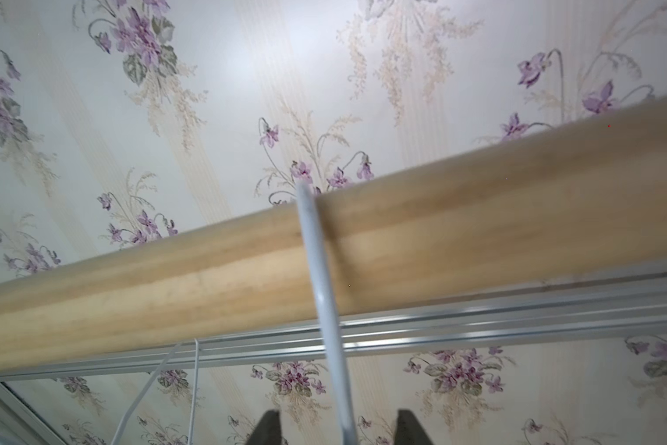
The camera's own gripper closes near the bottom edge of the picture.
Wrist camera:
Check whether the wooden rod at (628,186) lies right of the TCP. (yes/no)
yes

